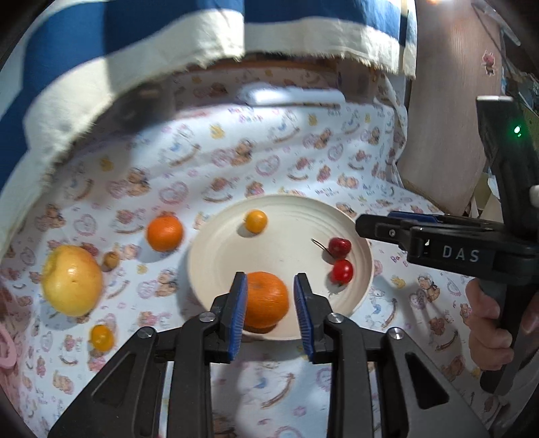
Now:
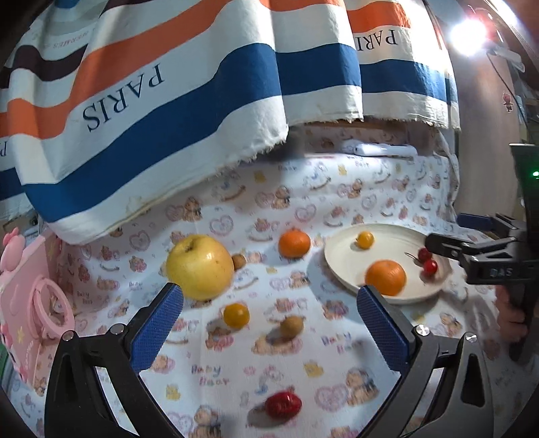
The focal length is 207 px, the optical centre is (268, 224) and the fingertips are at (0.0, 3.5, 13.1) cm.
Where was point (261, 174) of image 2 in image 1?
[107, 159]
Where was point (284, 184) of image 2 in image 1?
[135, 165]
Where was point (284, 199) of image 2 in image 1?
[141, 183]
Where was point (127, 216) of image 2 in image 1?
[3, 246]
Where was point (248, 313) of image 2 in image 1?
[115, 331]
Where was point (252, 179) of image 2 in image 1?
[98, 169]
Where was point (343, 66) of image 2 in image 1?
out of view
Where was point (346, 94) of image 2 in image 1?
[197, 25]
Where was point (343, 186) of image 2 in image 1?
[222, 152]
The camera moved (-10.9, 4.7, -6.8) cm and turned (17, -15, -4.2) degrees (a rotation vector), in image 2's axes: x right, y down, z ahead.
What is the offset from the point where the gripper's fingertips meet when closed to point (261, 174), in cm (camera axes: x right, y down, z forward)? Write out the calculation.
Same point in image 1: (107, 159)
Lens distortion: too large to triangulate
Depth ~ 28.6 cm
Right of the camera ~ -1.0 cm
Down from the camera ~ -7.1 cm
From the fingertips = (right, down, depth) - fingertips = (-1.0, -7.1, 28.6) - (0.0, 3.5, 13.1) = (-1.0, -10.6, 15.5) cm
Between the fingers? no
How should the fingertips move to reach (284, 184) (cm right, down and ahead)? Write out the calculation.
Same point in image 1: (135, 165)
Lens distortion: too large to triangulate
Depth ~ 29.3 cm
Right of the camera ~ 2.3 cm
Down from the camera ~ -5.9 cm
From the fingertips = (right, down, depth) - fingertips = (2.3, -5.9, 29.3) - (0.0, 3.5, 13.1) = (2.3, -9.4, 16.2) cm
Between the fingers? no
